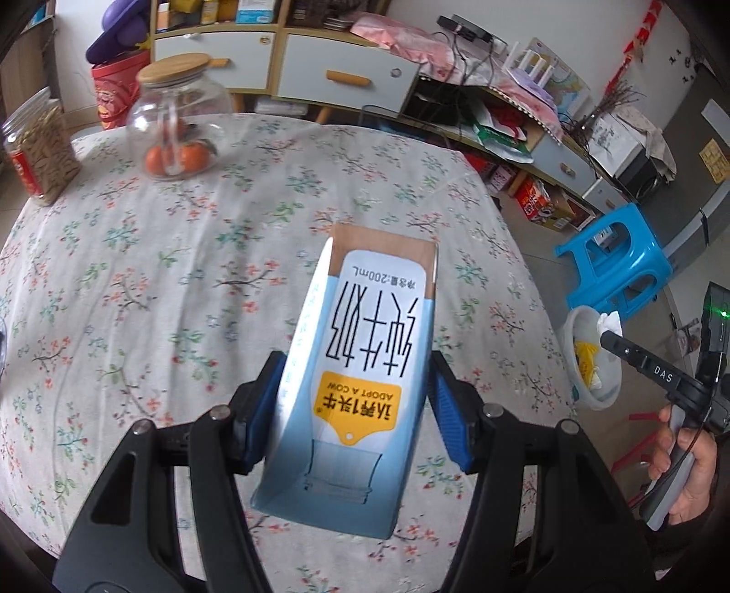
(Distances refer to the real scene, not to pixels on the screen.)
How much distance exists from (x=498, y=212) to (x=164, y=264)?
454mm

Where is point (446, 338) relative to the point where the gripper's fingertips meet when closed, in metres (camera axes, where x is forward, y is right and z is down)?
(0.125, 0.088, 0.014)

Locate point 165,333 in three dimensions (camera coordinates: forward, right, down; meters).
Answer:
(0.181, -0.147, 0.036)

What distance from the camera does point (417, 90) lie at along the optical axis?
2.207 ft

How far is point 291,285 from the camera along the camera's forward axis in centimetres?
24.0

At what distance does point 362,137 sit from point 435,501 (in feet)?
1.52

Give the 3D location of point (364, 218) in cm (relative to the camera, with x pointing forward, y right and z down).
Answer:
(30.4, 1.1, -7.5)

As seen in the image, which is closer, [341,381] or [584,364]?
[341,381]

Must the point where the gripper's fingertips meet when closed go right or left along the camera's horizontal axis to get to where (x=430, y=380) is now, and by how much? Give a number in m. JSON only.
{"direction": "right", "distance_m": 0.030}

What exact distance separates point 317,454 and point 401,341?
49 millimetres

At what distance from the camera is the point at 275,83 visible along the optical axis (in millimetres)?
613

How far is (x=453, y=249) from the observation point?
1.047 ft

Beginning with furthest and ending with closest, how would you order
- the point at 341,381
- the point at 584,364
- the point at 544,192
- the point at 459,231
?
the point at 544,192 > the point at 584,364 > the point at 459,231 > the point at 341,381

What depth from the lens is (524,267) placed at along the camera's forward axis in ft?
1.14

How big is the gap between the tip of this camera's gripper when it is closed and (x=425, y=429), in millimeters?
126

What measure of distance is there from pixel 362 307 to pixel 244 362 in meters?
0.14

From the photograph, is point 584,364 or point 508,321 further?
point 584,364

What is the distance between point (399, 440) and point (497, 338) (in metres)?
0.23

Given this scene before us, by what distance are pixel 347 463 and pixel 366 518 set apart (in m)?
0.02

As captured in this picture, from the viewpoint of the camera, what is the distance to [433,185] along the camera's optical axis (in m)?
0.38

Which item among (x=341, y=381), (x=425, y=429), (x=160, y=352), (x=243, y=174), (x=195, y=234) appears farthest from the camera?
(x=243, y=174)

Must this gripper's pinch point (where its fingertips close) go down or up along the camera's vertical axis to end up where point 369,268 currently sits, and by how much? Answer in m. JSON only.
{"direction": "up", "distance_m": 0.042}

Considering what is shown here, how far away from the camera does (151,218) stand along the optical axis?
0.736 feet

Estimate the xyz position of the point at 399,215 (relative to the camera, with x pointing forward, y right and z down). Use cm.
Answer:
(32.2, 5.3, -8.5)

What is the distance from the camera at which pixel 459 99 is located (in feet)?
2.27

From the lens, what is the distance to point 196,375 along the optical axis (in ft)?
0.57

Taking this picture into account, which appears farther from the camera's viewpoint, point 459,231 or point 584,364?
point 584,364
